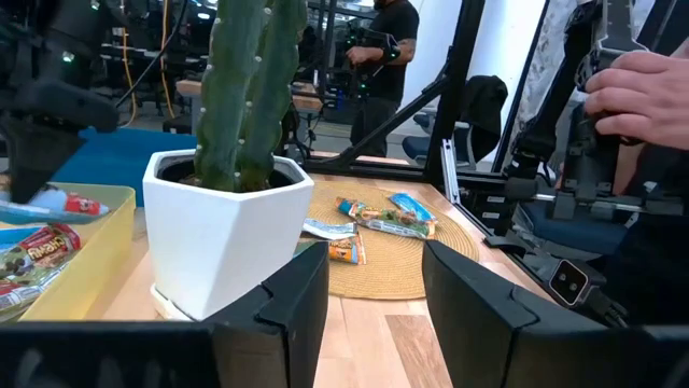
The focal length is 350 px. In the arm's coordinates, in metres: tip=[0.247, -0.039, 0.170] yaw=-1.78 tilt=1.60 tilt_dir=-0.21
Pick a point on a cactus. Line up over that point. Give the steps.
Cactus: at (259, 26)
Spot straight below the gripper: below the picture
Error right in the picture ≈ -0.084 m
Error up in the picture ≈ 0.172 m
Picture right, in the arm's axes = (cos(yaw), sin(yaw)) = (cos(-1.78), sin(-1.78)) = (-0.208, -0.978)
Picture up, in the arm's axes = (-sin(yaw), cos(yaw)) = (0.978, -0.208)
Move = error right · picture right + error up · picture up = -0.084 · (-0.208, -0.978) + 0.172 · (0.978, -0.208) = (0.186, 0.046) m
Target = tip + move = (0.247, -0.039) + (0.186, 0.046) = (0.433, 0.007) m
Length of the move = √(0.186² + 0.046²) = 0.192 m
Lined up to begin with (within 0.02 m)? 0.192 ≥ 0.02, so no
